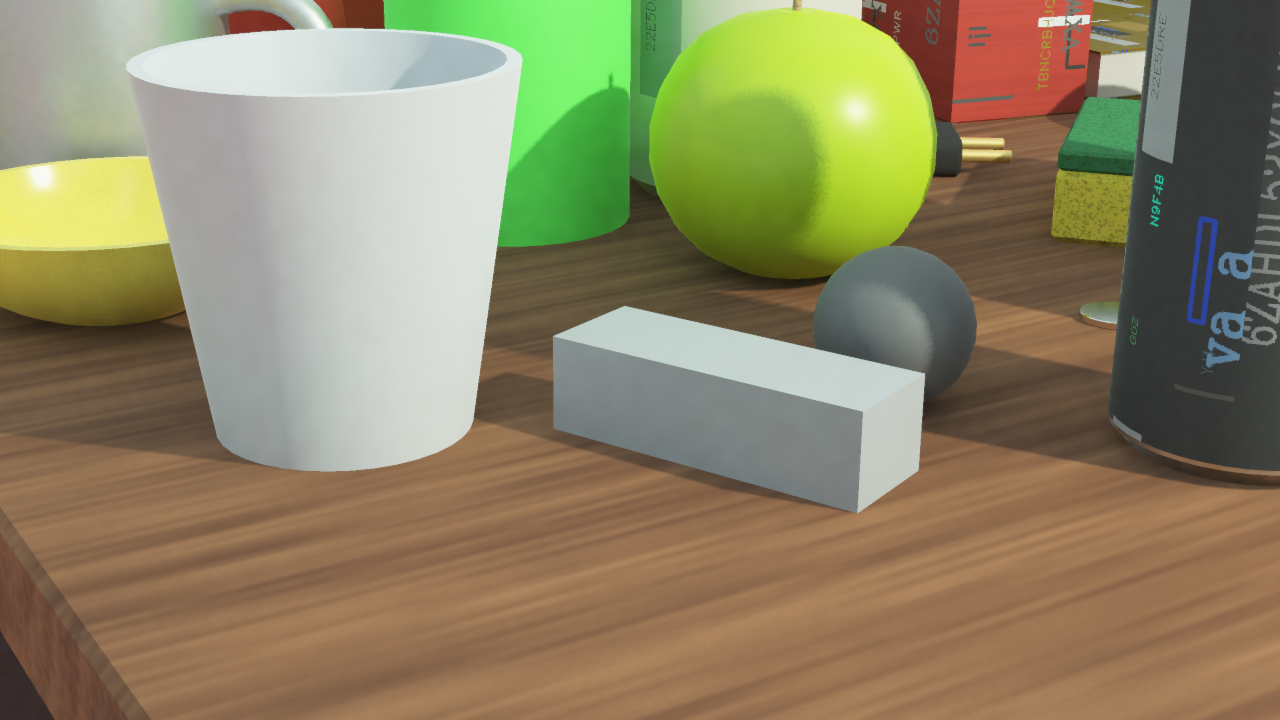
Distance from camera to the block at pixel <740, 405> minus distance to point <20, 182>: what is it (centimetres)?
-13

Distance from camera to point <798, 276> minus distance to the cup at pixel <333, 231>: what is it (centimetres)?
14

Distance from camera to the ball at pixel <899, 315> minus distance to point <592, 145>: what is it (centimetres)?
-14

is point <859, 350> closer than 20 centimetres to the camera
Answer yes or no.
no

